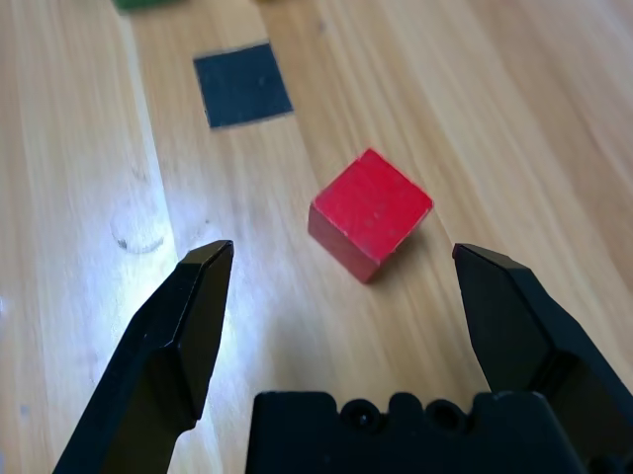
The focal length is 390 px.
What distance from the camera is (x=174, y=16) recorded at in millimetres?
246

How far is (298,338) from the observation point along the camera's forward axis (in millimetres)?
182

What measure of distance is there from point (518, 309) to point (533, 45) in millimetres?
229

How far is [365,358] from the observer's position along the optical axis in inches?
7.09

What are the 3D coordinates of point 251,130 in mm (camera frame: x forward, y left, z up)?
(220, 34, 60)

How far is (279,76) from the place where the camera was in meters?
0.232

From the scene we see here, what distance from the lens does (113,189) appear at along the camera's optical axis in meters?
0.206

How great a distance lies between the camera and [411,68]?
0.238m

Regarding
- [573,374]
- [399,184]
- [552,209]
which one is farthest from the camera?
[552,209]

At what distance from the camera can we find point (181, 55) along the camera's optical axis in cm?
23.7

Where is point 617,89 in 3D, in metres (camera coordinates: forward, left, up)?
(0.236, -0.188, 0.090)

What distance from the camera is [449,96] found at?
23.1 centimetres

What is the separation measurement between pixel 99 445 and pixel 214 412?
119 millimetres

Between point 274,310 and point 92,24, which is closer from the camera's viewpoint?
point 274,310

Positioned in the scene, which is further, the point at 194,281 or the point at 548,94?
the point at 548,94

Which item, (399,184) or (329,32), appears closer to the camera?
(399,184)

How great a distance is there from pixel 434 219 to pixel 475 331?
0.101 metres

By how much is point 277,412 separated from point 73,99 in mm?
236

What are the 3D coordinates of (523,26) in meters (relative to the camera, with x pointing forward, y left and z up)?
(0.251, -0.138, 0.138)

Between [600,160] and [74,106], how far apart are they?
0.303m

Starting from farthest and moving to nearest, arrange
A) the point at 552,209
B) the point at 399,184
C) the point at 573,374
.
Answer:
1. the point at 552,209
2. the point at 399,184
3. the point at 573,374

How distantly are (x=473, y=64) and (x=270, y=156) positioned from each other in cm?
14.0

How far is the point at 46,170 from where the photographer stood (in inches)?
8.19
